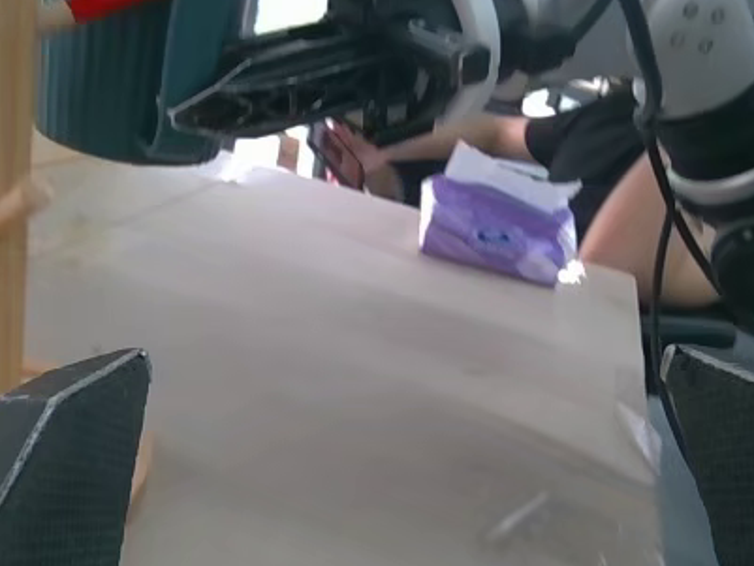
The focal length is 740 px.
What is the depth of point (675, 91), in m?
0.321
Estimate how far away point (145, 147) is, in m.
0.248
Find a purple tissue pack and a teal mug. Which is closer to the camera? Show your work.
Purple tissue pack: pixel (482, 226), depth ≈ 60.7 cm
Teal mug: pixel (113, 72), depth ≈ 23.6 cm
Comparison: 23.6 < 60.7
Closer to the camera: teal mug
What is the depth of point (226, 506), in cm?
29.3
